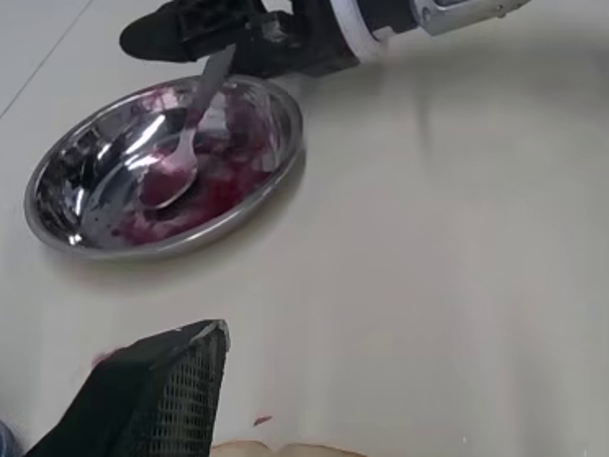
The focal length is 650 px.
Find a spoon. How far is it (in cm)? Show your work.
Location: (169, 179)
Opposite edges: (152, 208), (230, 67)
Size in the image = √((230 − 152)² + (208 − 67)²) = 161 px
Physical size ≈ 8.2 cm
Depth = focal length × physical size / size in the image = 650 × 8.2 / 161 = 33.1 cm
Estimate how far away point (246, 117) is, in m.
0.332
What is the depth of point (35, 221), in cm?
29.2
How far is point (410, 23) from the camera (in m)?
0.309
